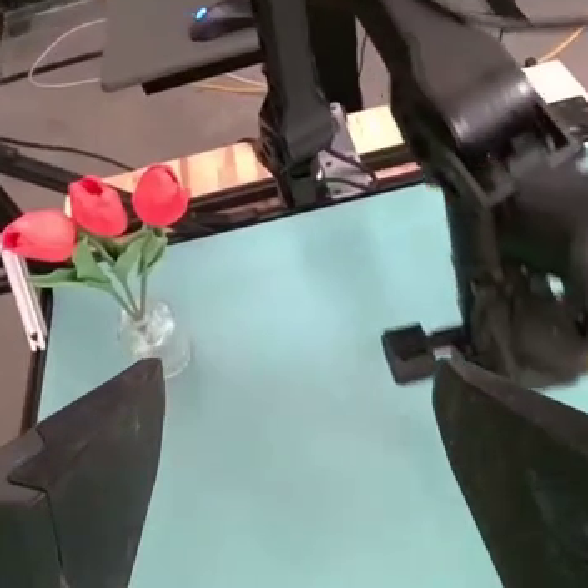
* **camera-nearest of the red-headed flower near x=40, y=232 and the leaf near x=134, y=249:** the red-headed flower
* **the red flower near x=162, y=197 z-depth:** 13.2 inches
